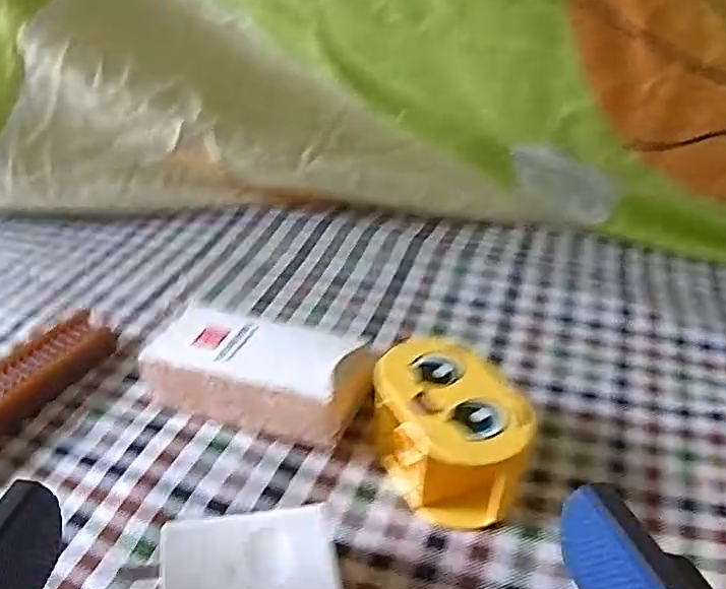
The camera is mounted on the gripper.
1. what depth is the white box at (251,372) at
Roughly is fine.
Around 213 millimeters
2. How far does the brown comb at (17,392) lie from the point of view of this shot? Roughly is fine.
Around 222 millimeters
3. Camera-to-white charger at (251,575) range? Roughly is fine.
Around 149 millimeters
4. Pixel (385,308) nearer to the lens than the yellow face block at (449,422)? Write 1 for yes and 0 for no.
0
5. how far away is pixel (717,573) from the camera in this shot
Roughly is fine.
Around 165 millimeters
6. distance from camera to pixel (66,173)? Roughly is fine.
Around 363 millimeters
